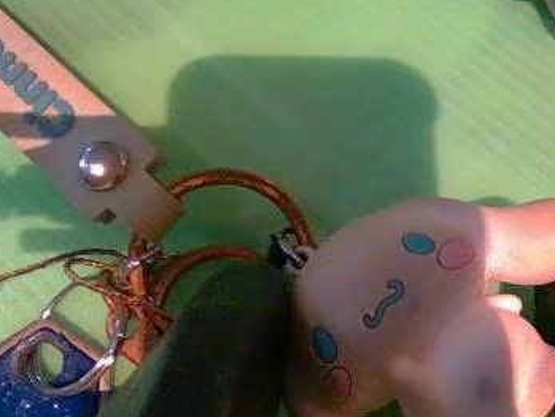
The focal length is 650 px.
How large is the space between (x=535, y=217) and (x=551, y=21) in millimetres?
47

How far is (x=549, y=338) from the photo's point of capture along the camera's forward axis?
0.091 metres

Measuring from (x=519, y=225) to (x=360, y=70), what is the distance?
48mm

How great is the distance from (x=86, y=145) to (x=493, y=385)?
0.242 ft

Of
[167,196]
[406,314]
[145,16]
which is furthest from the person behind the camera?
[145,16]

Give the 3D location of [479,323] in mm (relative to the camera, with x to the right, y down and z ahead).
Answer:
(26, 15, 80)

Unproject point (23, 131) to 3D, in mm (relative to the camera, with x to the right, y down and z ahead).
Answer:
(-42, -13, 113)

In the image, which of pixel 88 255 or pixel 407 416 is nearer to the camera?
pixel 407 416

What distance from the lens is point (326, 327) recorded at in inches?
3.42

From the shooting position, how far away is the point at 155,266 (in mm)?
112

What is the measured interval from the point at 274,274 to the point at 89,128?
0.136 ft

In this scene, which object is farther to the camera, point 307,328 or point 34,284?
point 34,284

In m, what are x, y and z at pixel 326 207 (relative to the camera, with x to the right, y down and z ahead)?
(0.009, 0.000, 0.117)

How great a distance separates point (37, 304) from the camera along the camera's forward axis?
0.123 meters

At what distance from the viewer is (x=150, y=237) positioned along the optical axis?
0.108 meters

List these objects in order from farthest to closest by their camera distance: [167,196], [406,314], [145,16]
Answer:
[145,16]
[167,196]
[406,314]

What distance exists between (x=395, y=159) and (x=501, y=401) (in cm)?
5.5

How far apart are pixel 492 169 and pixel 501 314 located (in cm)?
4.1

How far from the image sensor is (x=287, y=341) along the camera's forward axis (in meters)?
0.092

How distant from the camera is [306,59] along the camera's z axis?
12.7cm

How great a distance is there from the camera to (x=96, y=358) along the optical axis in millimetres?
113

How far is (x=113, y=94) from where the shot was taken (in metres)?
0.131

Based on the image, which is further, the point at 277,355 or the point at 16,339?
the point at 16,339
